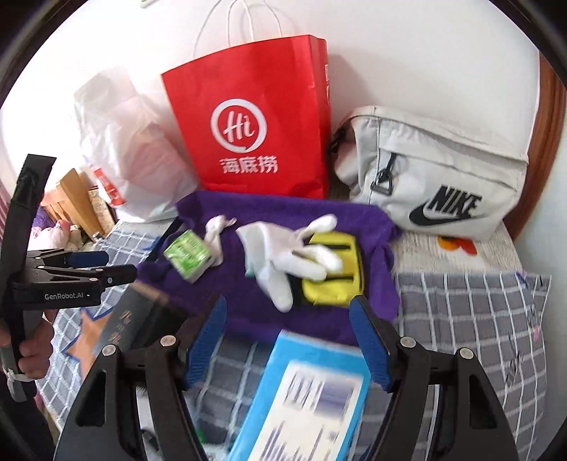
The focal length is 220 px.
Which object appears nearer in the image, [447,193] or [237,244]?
[447,193]

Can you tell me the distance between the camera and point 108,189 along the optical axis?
0.303 m

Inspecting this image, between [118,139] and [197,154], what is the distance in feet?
0.481

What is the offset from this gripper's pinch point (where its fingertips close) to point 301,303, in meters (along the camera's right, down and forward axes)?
(0.014, 0.035, 0.118)

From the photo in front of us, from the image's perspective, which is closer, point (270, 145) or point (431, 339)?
point (431, 339)

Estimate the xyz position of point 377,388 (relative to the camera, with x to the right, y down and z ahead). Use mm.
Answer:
(94, 155, 177)

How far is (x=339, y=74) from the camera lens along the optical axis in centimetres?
28.1

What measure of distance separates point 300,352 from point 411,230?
25.5 centimetres

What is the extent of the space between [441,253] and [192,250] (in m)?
0.378

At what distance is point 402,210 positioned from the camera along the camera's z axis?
28.7 cm

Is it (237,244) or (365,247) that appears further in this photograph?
(237,244)

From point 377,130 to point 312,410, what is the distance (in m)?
0.321

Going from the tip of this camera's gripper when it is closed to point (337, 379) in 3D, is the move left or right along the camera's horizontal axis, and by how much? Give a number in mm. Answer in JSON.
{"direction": "right", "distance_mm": 39}

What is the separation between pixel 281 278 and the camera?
0.816 feet

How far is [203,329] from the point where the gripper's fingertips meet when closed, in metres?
0.060

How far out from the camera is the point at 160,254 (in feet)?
1.012

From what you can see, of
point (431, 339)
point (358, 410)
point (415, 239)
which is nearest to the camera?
point (358, 410)

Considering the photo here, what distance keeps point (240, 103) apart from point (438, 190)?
29.5 centimetres

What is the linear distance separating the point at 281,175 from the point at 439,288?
0.931ft

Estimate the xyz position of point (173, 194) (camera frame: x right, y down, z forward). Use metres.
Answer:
(-0.218, -0.088, 0.367)

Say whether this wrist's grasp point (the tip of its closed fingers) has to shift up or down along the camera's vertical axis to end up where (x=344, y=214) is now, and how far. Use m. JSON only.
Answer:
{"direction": "up", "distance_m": 0.076}

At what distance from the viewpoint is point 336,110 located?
0.331 m

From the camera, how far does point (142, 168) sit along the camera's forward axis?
301 mm

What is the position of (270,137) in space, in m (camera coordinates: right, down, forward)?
(-0.024, -0.143, 0.277)

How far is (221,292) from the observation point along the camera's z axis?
0.275 m

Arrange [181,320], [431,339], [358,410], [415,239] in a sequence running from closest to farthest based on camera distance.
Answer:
[358,410]
[431,339]
[181,320]
[415,239]

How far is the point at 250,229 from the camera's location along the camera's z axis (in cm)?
27.9
